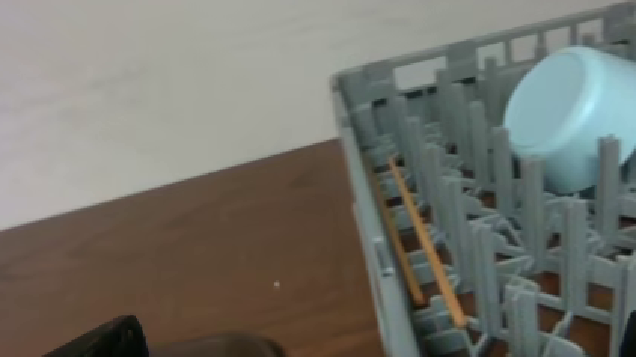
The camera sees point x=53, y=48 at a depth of 55.7 centimetres.
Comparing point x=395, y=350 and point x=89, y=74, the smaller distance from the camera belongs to point x=395, y=350.
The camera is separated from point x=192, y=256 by 47.6 centimetres.
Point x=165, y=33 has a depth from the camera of 55.9 centimetres.
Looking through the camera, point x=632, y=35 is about 49.9 centimetres away.
